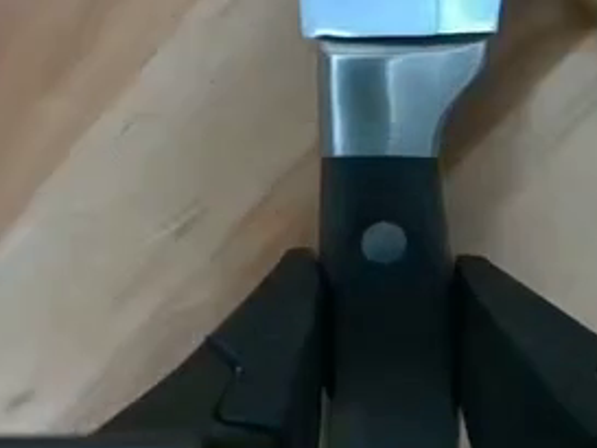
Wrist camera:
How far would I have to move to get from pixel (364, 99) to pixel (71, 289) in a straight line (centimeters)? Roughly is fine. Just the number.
6
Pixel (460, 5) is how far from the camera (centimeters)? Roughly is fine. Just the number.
8
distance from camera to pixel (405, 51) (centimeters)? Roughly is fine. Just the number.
9
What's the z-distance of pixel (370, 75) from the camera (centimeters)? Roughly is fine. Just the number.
9
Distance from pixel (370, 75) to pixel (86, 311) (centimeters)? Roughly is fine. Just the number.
6
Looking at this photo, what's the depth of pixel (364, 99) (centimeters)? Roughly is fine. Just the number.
9
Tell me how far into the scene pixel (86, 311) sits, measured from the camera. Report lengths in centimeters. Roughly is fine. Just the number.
12
